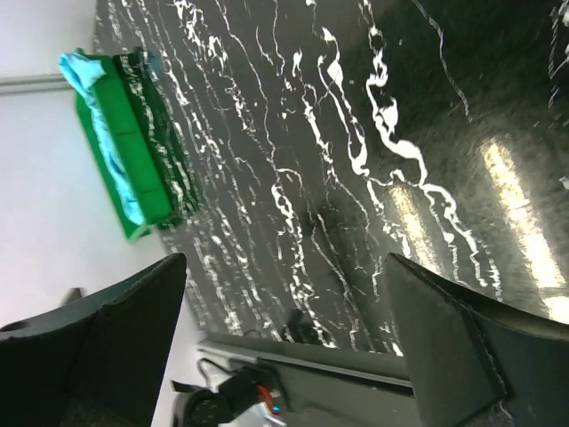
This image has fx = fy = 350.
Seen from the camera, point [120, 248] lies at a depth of 33.3 inches.
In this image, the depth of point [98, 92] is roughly 26.2 inches.
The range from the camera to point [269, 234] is 17.4 inches.
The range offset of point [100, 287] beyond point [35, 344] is 29.3 inches.
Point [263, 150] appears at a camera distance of 15.6 inches.
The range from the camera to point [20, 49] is 28.3 inches.
